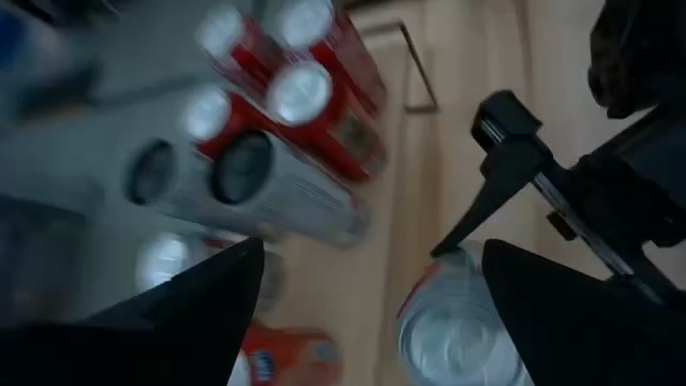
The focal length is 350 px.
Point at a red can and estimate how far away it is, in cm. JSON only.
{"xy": [286, 357], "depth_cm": 24.0}
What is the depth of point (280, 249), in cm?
37.1
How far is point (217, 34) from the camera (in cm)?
31.1
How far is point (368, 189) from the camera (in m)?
0.347
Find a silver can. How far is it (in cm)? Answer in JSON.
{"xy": [173, 251], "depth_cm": 26.7}
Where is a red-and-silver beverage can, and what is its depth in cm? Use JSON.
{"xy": [243, 52], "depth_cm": 30.4}
